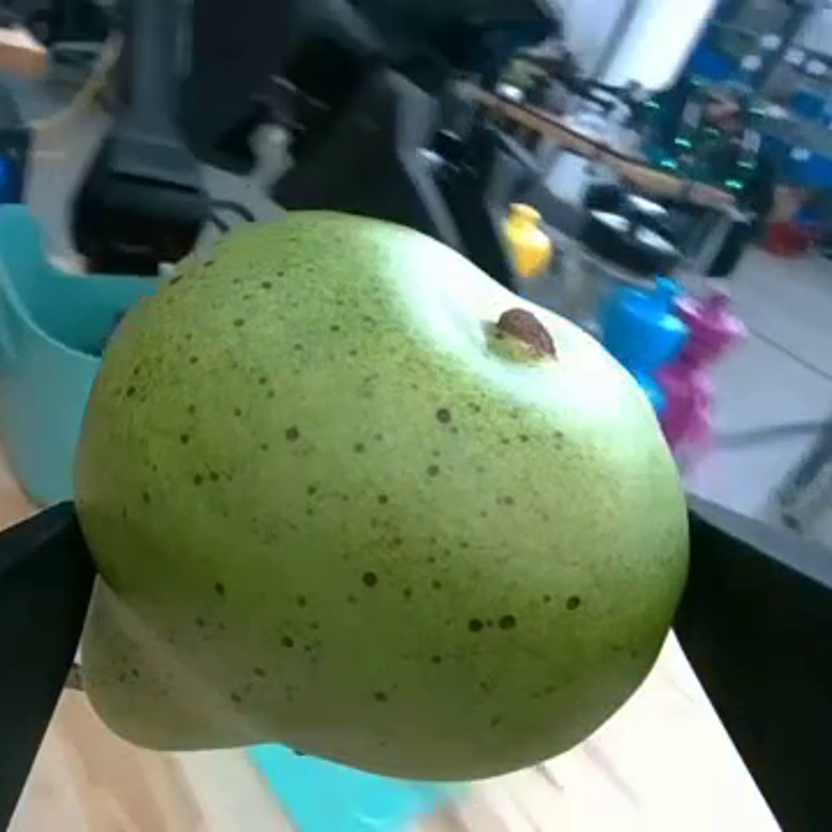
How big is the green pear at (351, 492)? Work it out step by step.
Actual size ≈ 7.5 cm
Endpoints: (77, 460), (687, 533)
Size in the image = √((687 − 77)² + (533 − 460)²) = 614 px
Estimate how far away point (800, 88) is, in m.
4.943
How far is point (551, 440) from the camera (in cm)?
8.1
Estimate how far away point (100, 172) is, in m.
0.471
